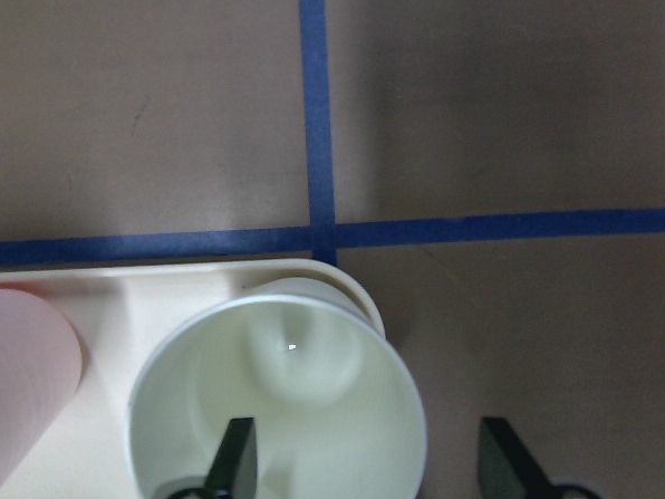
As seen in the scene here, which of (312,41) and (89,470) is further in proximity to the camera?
(89,470)

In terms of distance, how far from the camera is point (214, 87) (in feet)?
0.65

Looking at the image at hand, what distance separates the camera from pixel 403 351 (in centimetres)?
21.1

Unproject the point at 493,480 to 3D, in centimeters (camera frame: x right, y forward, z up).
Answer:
(4.4, 13.9, -6.3)

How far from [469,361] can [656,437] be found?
0.286 feet

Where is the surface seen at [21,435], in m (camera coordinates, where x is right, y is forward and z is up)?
(-0.096, 0.159, -0.057)

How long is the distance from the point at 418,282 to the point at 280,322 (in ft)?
0.19

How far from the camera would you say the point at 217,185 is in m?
0.20

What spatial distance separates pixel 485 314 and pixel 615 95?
98 mm

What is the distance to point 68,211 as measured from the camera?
0.670 feet

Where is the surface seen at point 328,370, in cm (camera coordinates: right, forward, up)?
(-0.2, 20.9, -4.9)

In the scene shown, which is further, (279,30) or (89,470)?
(89,470)

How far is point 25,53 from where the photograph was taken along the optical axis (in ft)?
0.64

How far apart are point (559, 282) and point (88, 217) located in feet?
0.62

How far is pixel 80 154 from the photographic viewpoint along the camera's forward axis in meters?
0.20

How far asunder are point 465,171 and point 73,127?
6.02 inches

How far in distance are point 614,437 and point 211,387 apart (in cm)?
16.7

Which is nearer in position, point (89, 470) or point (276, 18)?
point (276, 18)

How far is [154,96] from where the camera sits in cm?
19.8

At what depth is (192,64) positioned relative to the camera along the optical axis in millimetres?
197

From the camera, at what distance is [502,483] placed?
0.432 ft
